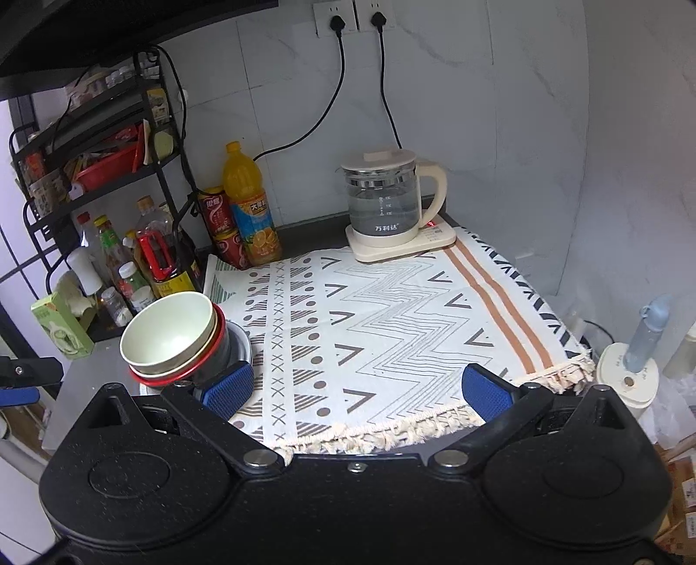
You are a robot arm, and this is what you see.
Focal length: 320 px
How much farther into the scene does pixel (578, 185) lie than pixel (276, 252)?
The distance from the camera to pixel (578, 185) exceeds that to pixel (276, 252) by 16.4 cm.
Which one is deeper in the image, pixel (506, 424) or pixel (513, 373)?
Between pixel (513, 373) and pixel (506, 424), the object deeper in the scene is pixel (513, 373).
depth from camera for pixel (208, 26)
The distance from the camera to pixel (208, 26) is 45.5 cm.
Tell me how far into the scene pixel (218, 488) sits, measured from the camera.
From the lens, pixel (218, 488) is about 4.5 cm away.
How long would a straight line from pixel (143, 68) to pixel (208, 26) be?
The direct distance between pixel (143, 68) and pixel (208, 26) works out to 16.9 cm.
